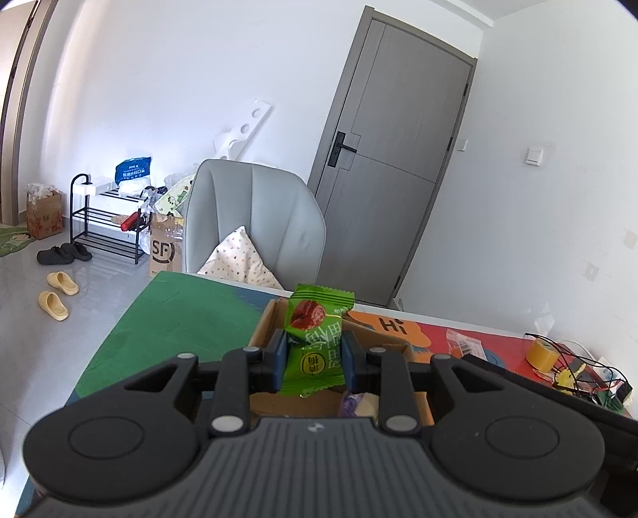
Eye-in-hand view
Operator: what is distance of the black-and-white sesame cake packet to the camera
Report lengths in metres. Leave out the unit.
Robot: no black-and-white sesame cake packet in view
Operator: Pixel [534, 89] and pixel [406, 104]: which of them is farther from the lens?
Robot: pixel [406, 104]
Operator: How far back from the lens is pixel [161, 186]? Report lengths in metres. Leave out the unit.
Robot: 1.71
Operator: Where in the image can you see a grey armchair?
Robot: [259, 222]
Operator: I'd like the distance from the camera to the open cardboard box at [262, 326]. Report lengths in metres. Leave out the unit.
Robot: 0.26
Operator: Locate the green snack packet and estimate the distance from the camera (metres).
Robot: [314, 339], 0.14 metres
